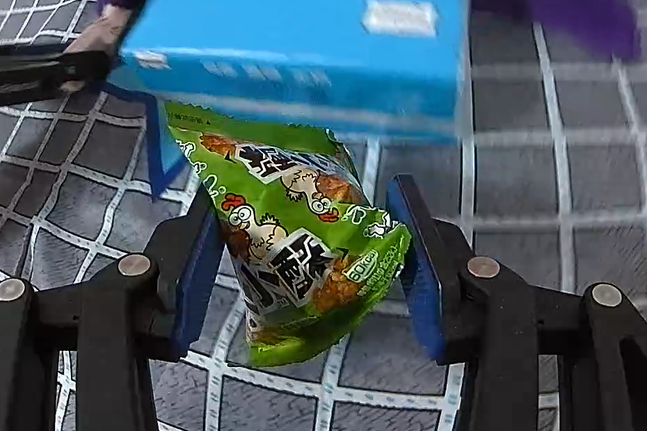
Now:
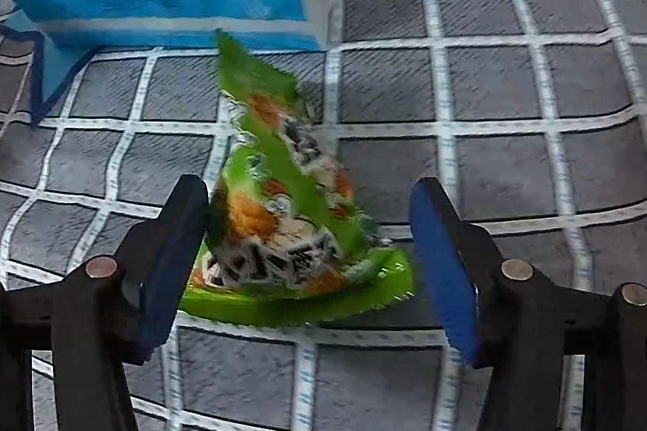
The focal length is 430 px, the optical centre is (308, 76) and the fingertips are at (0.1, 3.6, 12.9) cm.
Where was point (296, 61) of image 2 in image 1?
[433, 152]
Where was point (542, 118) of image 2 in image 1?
[643, 207]
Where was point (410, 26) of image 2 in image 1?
[534, 117]
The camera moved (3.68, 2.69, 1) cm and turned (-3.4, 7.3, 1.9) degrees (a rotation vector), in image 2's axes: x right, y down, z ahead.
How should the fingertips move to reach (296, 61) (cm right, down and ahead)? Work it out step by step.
Same point in image 1: (433, 152)
Lens distortion: small
With the camera's turn undone = (433, 152) rotated by (3.4, -7.3, -1.9) degrees = (377, 121)
Shift in x = 377 − 296 = 81 px
Pixels from centre = 377 − 308 = 69 px
Depth = (focal length × move right − pixels from centre × move ahead) / shift = (430 × 3.68 − 69 × 1) / 81 = (1582.4 − 69) / 81 = 1513.4 / 81 = 18.7 cm
Right of the camera = (x − centre x) × depth / focal length = (296 − 308) × 18.7 / 430 = -0.5 cm
Down from the camera = (y − centre y) × depth / focal length = (61 − 76) × 18.7 / 430 = -0.7 cm
From the fingertips = (right, down, depth) − fingertips = (-0.5, -0.7, 18.7) − (0.1, 3.6, 12.9) = (-0.6, -4.3, 5.8) cm
Would closing now pinch that exact spot? no
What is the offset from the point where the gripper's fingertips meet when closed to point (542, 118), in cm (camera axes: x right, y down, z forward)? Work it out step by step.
Same point in image 1: (643, 207)
Lens distortion: too large to triangulate
Estimated depth ≈ 14.5 cm
Right of the camera ≈ 8.9 cm
Down from the camera ≈ 1.6 cm
From the fingertips = (right, down, depth) − fingertips = (8.9, 1.6, 14.5) − (0.1, 3.6, 12.9) = (8.8, -2.0, 1.6) cm
Would closing now pinch that exact spot? no
